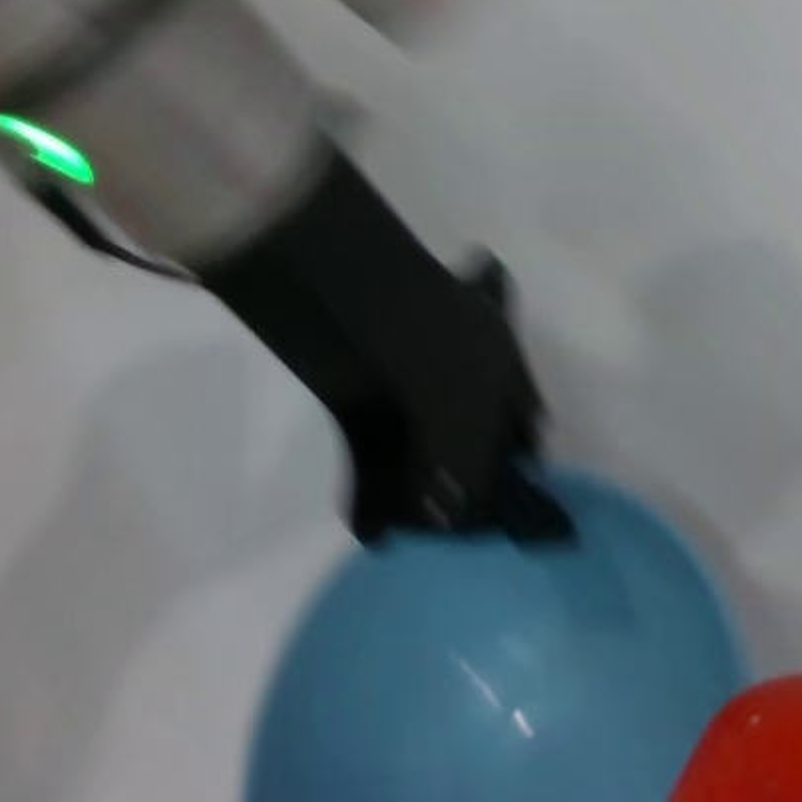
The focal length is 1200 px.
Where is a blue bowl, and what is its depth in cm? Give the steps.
Position in the image: (488, 671)
Opposite edges: (295, 635), (737, 635)
Apparent size = 737 − 295 = 442 px
Physical size ≈ 13.4 cm
Distance from the camera = focal length × physical size ÷ apparent size = 1200 × 13.4 ÷ 442 = 36.4 cm
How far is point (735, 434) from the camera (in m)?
0.428
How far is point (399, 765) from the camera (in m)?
0.372
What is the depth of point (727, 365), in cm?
44.5
